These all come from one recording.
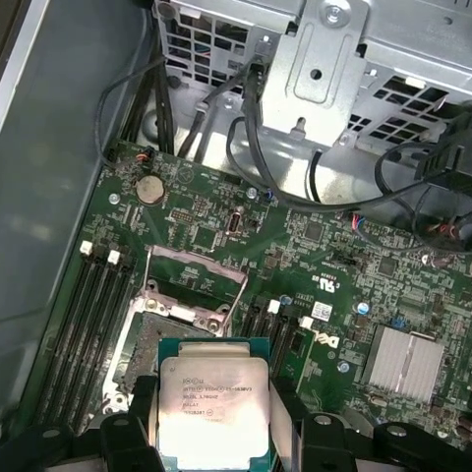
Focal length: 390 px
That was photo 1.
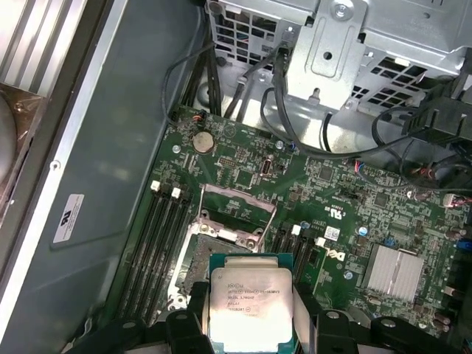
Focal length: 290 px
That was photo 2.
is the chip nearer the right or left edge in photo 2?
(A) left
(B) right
(B)
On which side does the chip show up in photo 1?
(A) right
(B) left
(A)
